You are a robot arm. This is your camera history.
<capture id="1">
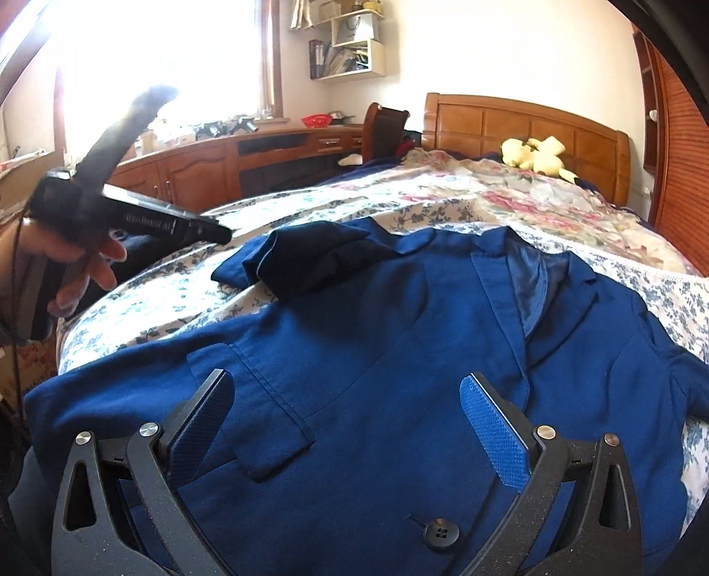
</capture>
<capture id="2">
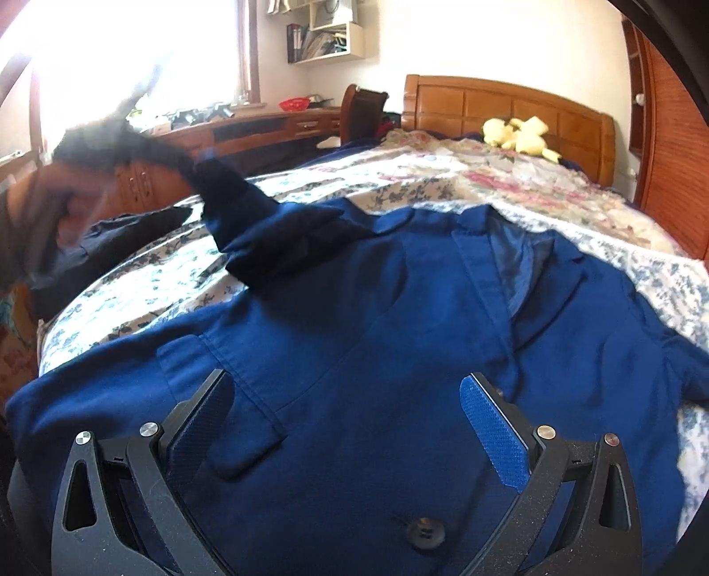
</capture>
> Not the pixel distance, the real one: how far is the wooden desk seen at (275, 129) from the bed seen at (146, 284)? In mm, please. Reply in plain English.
Estimated: 1351 millimetres.
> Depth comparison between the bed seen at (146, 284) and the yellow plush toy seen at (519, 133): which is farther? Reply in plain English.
The yellow plush toy sits farther back.
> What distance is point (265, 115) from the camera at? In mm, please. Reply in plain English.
1186 millimetres, roughly.
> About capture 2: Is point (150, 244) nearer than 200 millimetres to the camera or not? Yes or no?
No
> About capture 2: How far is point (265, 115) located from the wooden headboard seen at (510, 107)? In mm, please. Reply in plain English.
About 1454 millimetres, straight-line.
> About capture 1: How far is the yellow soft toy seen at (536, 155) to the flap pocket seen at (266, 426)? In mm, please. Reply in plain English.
About 1698 millimetres apart.
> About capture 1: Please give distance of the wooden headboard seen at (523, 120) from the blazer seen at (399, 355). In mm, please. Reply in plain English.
I get 1820 millimetres.
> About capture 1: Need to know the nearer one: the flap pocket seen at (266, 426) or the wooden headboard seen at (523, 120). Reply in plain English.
The flap pocket is the nearer one.
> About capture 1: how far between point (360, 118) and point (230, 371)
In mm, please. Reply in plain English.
It comes to 2261 millimetres.
